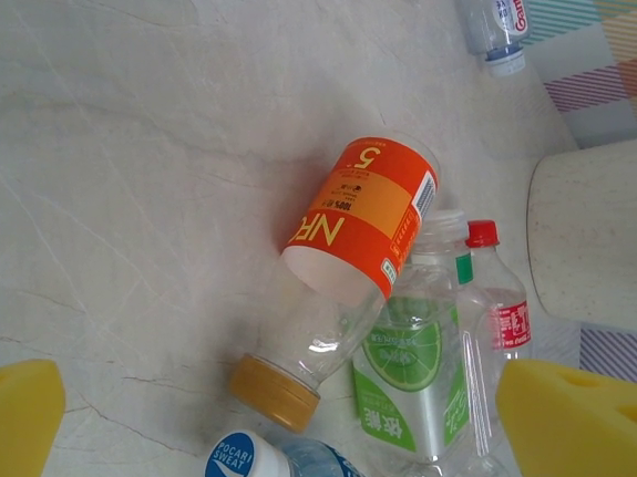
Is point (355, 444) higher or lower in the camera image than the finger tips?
Point (355, 444) is lower in the camera image.
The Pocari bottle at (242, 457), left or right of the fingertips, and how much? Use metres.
0.014 m left, more or less.
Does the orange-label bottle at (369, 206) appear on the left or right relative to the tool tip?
Easy: right.
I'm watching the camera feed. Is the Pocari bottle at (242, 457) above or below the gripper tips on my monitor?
The Pocari bottle at (242, 457) appears below the gripper tips in the camera image.
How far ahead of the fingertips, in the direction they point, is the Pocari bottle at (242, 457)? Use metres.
0.043 m ahead.
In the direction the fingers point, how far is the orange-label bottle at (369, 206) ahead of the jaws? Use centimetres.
The orange-label bottle at (369, 206): 12.5 cm.
